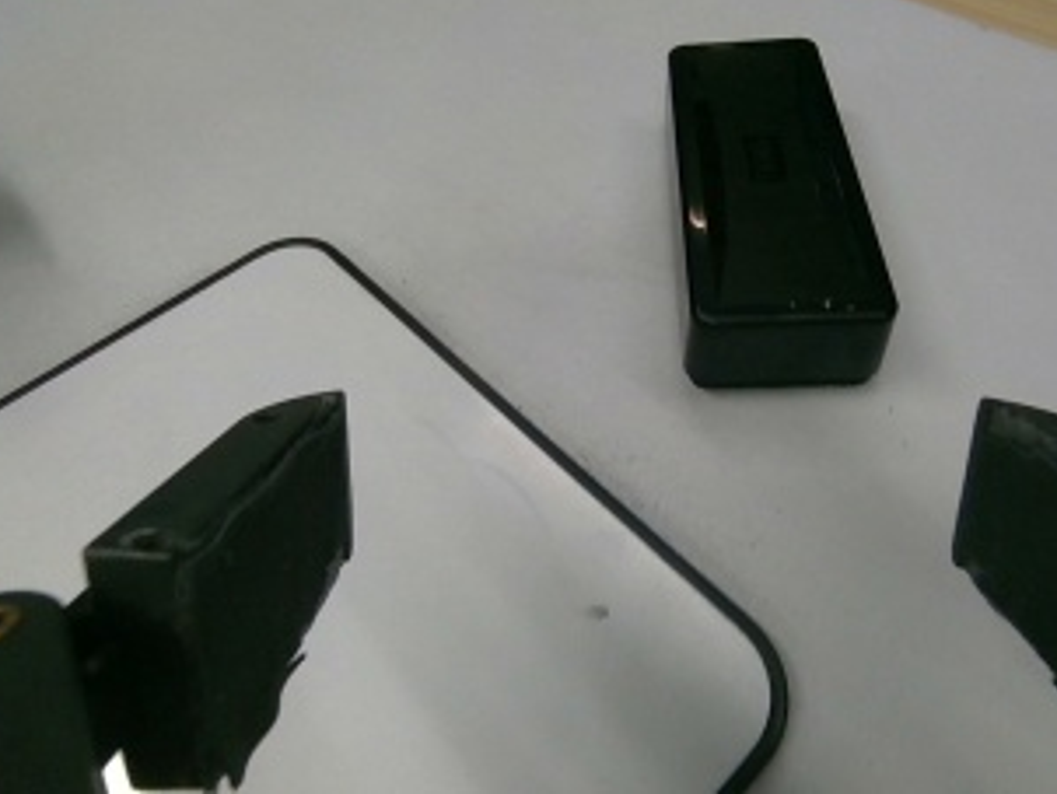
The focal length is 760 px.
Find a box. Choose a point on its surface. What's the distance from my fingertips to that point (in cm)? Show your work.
Where the fingertips would meet: at (635, 432), depth ≈ 11.2 cm
Box: at (778, 211), depth ≈ 19.9 cm
Forward = object depth − fingertip depth = 19.9 − 11.2 = 8.7 cm
Right of the fingertips ≈ 4.5 cm
Down from the fingertips ≈ -5.2 cm
Distance = √(forward² + right² + down²) = √(8.7² + 4.5² + (-5.2)²) = 11.1 cm
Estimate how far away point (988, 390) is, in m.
0.193
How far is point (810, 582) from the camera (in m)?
0.166
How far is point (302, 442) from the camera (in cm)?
8.1
